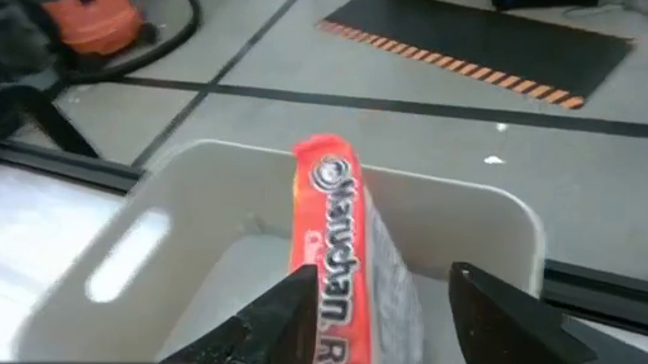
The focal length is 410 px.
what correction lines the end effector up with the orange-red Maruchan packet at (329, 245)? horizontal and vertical 1.5 centimeters to the left; 0.0 centimeters up.
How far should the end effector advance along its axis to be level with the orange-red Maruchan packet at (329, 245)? 2.0 centimeters.
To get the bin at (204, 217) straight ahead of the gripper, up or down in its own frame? Down.
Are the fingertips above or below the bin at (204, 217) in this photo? Below.
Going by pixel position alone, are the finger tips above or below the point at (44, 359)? Above.
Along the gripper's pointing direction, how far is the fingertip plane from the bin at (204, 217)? 13.6 centimeters.
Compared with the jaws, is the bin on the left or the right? Left.
